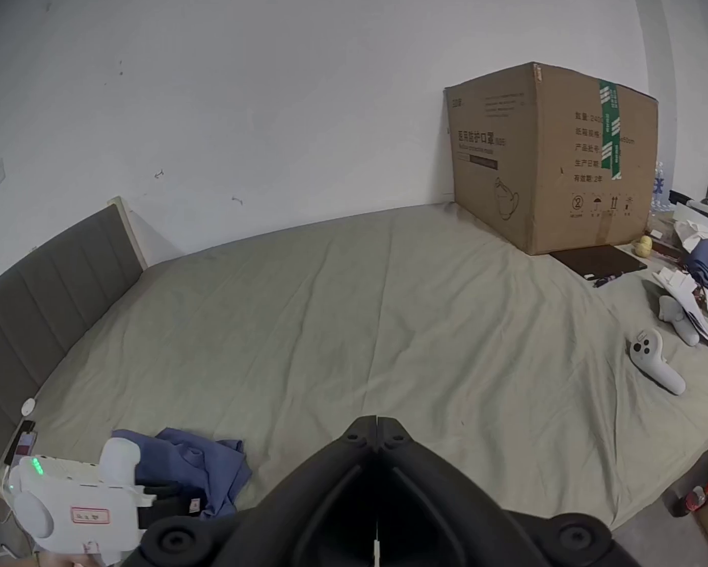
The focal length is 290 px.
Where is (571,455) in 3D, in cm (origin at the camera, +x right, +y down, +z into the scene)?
(25.3, 20.1, 23.4)

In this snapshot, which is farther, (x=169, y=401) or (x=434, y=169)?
(x=434, y=169)

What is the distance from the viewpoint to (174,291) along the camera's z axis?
84.8cm

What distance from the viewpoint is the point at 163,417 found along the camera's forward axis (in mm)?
393

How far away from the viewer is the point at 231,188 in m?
1.120

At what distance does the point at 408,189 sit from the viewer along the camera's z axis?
118.0 centimetres

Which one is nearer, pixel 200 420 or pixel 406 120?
pixel 200 420

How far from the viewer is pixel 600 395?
0.286 metres

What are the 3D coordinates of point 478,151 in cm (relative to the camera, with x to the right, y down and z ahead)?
(41.2, -45.0, 85.8)

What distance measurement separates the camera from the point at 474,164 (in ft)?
3.015

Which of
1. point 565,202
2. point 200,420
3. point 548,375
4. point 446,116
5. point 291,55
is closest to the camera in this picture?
point 548,375

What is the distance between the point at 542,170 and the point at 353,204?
778 millimetres

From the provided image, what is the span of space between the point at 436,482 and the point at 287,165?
120.2 centimetres

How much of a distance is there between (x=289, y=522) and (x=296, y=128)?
1.205 metres

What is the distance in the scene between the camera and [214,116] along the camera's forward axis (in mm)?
970

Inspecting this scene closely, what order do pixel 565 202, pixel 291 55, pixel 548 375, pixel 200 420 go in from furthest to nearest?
pixel 291 55 → pixel 565 202 → pixel 200 420 → pixel 548 375

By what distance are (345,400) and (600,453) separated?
0.350 meters

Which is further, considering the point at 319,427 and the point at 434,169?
the point at 434,169

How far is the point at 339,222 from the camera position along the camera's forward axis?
1128mm

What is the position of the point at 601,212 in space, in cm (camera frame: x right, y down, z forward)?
(69.8, -21.5, 60.8)

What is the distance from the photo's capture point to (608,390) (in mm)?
288

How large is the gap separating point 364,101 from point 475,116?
1.437ft

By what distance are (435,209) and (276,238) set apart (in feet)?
2.092
